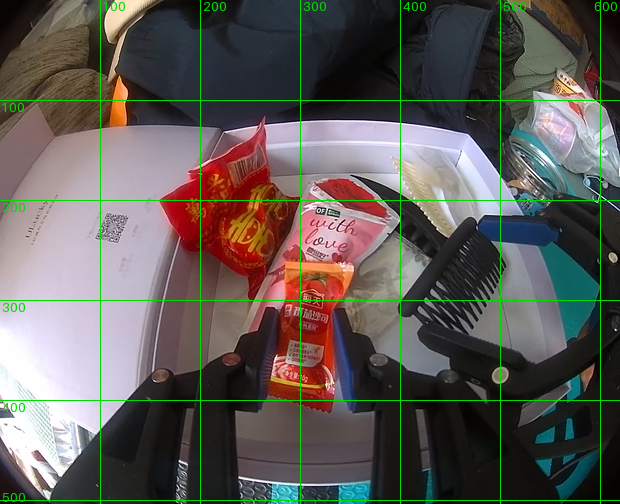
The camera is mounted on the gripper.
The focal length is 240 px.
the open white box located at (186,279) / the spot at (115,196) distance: 2.9 inches
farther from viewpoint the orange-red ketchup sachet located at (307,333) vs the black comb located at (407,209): The black comb
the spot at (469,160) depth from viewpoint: 6.6 inches
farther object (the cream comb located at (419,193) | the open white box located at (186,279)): The cream comb
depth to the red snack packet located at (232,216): 5.6 inches
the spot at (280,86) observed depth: 5.1 inches
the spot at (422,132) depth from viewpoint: 6.5 inches
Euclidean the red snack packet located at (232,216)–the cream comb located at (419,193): 5.2 inches
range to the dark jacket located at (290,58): 4.5 inches
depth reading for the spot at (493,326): 5.1 inches
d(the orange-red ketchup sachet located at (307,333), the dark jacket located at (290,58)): 6.4 inches
